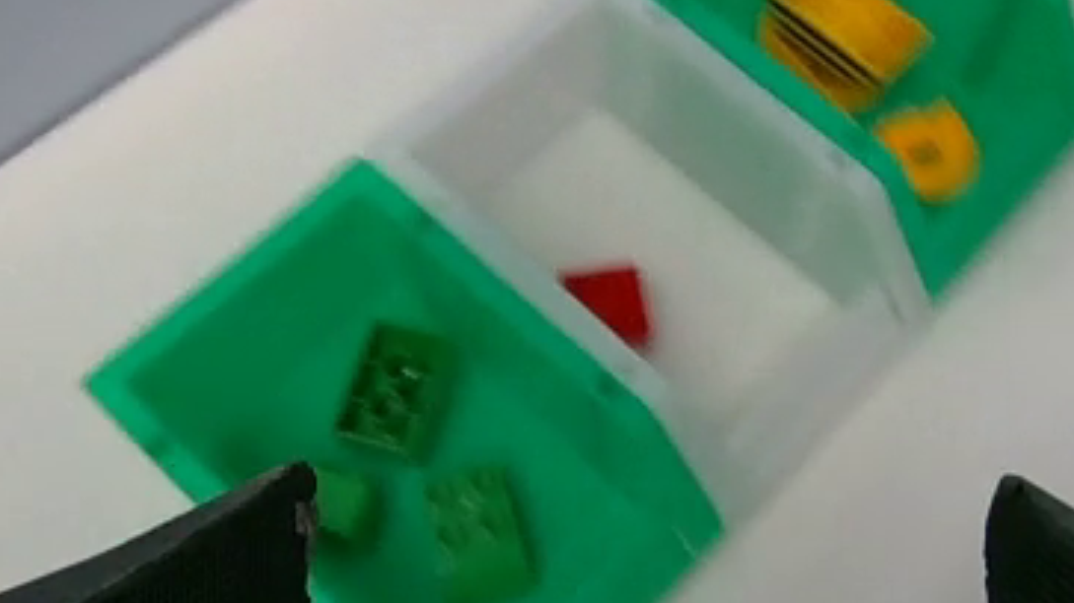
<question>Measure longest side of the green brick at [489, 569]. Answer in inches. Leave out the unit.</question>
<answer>1.9</answer>
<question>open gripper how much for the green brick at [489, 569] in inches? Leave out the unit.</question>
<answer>1.2</answer>
